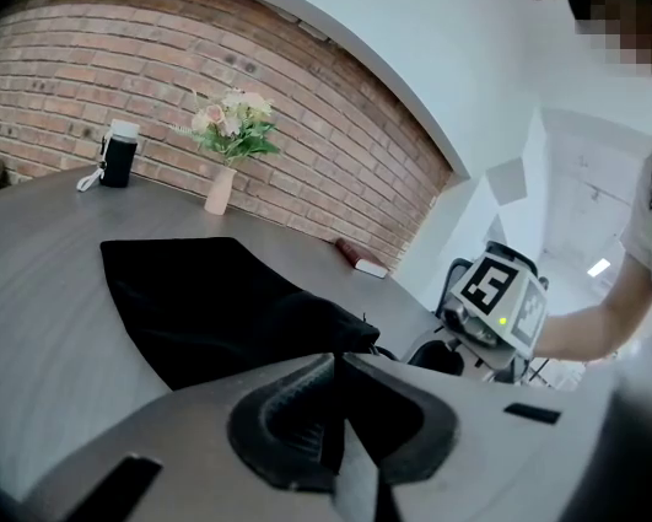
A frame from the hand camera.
Operator: i need the depth for point [176, 219]
A. 16.0 centimeters
B. 33.3 centimeters
C. 69.2 centimeters
Robot: B
Operator: I want to know how far the cloth bag at [210, 295] is from the camera.
A. 38.3 centimeters
B. 21.2 centimeters
Robot: B
Operator: Say the depth of point [452, 276].
A. 188.0 centimeters
B. 403.3 centimeters
C. 87.6 centimeters
Robot: C
Operator: Quick one: point [225, 148] nearer the lens than point [314, 192]?
A. No
B. Yes
Robot: B
